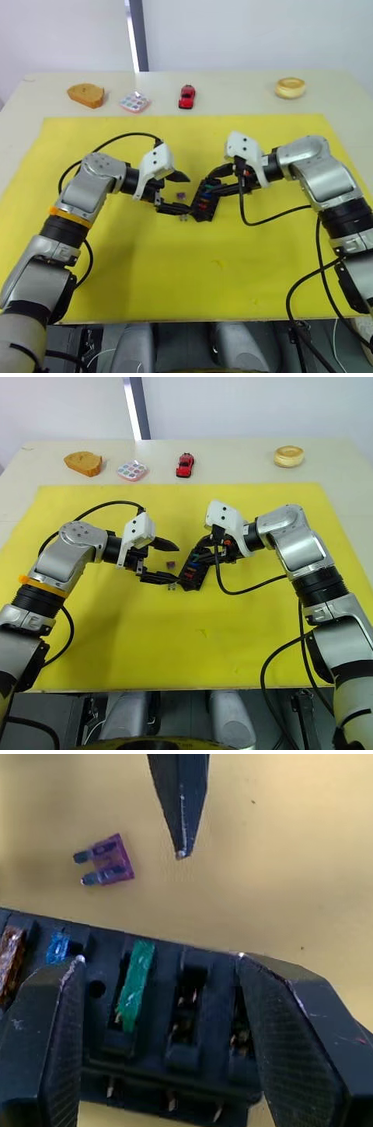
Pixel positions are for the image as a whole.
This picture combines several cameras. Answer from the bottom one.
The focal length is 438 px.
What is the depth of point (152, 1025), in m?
0.11
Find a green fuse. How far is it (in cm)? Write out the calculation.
Location: (135, 982)
Endpoints: (123, 1027), (145, 941)
Apparent span = √((145 − 123)² + (1027 − 941)²) = 89 px
Real span ≈ 2.4 cm
Depth = focal length × real span ÷ apparent span = 438 × 2.4 ÷ 89 = 11.8 cm
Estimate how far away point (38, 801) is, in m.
0.17
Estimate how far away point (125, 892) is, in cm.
15.4
